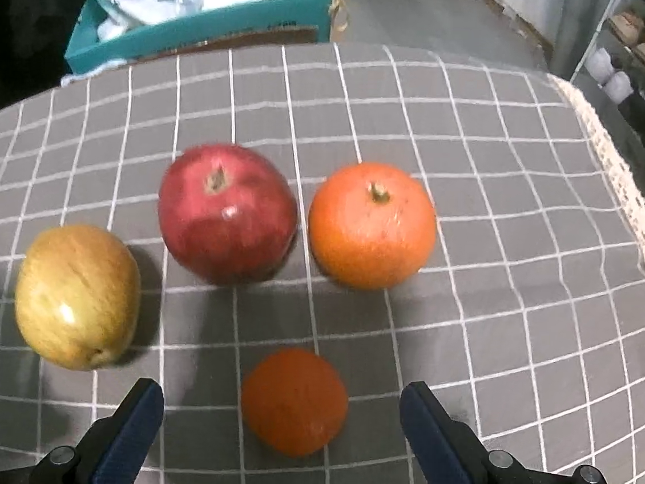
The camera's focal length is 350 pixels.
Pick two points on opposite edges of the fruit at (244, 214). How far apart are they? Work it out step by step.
Real size ≈ 6.4 cm
Endpoints: (158, 214), (297, 214)
Size in the image = 297 - 158 = 139 px
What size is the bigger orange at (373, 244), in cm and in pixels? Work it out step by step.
Real size ≈ 6.0 cm
Endpoints: (373, 162), (373, 289)
Size in the image = 289 - 162 = 127 px
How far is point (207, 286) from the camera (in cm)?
19.2
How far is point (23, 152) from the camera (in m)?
0.23
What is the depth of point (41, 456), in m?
0.15
